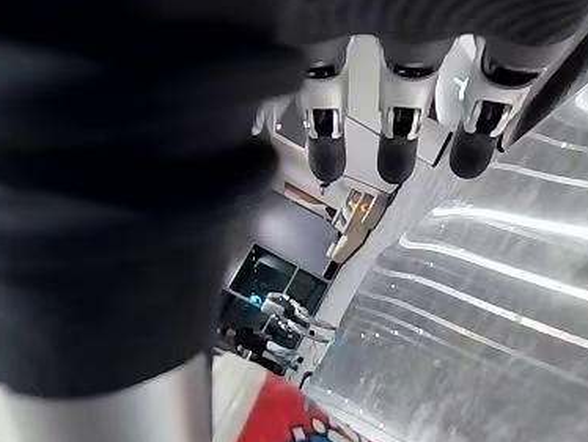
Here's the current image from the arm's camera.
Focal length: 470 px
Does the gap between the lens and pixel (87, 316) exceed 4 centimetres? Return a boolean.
true
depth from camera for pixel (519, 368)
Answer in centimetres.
18.8
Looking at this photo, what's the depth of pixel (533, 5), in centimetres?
7.9
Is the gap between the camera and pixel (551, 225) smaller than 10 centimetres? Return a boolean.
false
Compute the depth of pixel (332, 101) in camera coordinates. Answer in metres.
0.167
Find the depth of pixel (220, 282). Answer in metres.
0.068
